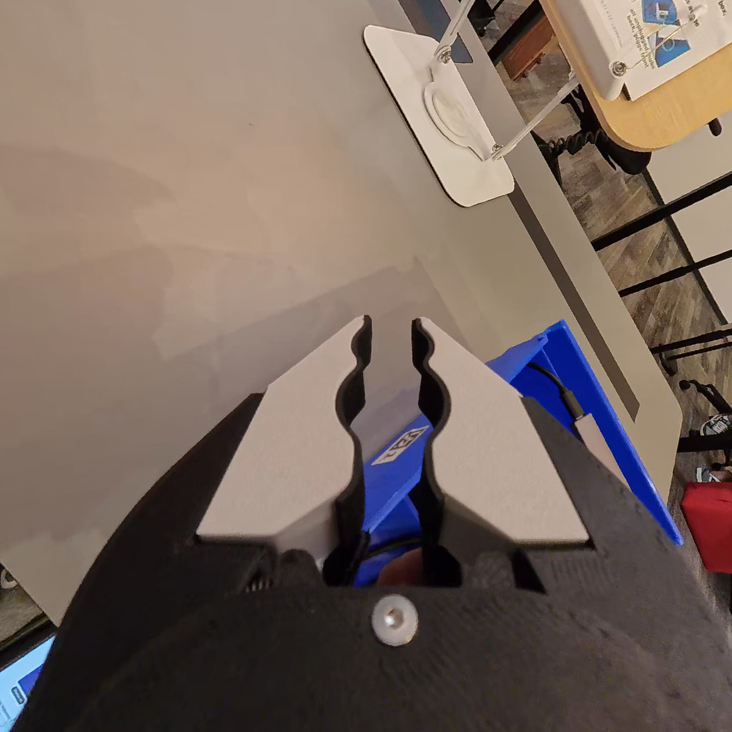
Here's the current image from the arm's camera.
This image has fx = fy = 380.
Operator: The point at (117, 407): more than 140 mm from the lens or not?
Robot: yes
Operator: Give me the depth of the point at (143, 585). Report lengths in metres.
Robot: approximately 0.060 m
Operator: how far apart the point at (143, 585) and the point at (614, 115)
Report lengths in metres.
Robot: approximately 0.447 m
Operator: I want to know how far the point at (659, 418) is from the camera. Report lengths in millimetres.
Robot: approximately 588 mm
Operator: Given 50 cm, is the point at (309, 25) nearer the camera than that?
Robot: yes
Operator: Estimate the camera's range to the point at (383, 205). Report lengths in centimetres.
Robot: approximately 35.9 cm
